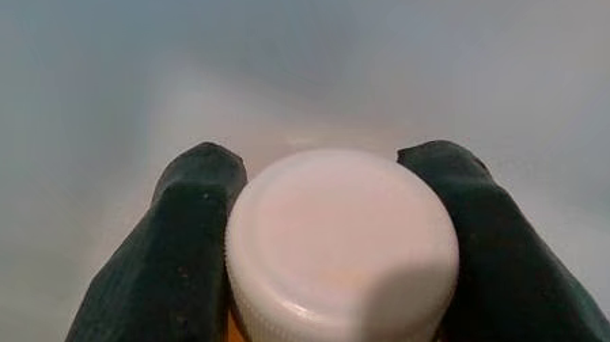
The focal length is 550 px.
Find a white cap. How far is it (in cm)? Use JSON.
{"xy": [343, 250], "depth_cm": 6.4}
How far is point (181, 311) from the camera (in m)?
0.057
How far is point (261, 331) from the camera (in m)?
0.062
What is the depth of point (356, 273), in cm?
6.2
